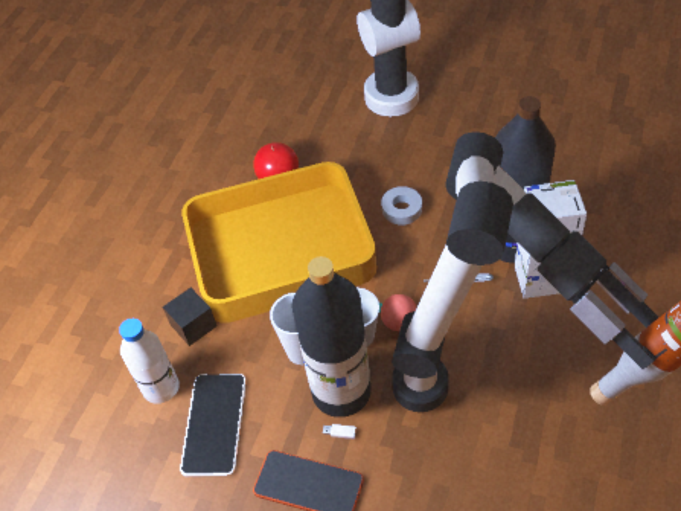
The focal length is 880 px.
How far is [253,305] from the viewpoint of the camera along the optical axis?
1374mm

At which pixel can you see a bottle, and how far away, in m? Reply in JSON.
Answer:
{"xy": [332, 340], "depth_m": 1.107}

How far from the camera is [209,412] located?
1291 millimetres

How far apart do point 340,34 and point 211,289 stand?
652 mm

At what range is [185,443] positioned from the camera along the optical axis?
1266 mm

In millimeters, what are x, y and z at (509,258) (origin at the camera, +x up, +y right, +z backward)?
(-5, 273, -1404)

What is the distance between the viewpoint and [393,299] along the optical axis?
1.324 meters

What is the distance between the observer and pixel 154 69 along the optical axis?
1.764m

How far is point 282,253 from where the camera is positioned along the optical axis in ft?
4.787

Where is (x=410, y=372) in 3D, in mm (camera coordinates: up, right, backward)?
(-159, 96, -1193)

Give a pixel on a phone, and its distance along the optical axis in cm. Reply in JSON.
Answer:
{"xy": [214, 426], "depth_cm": 127.7}

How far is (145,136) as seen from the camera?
1.653 meters

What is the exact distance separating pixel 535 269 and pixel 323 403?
37.3cm

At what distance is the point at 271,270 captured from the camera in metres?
1.440

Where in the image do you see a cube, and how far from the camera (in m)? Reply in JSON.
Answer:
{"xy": [189, 316], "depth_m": 1.340}
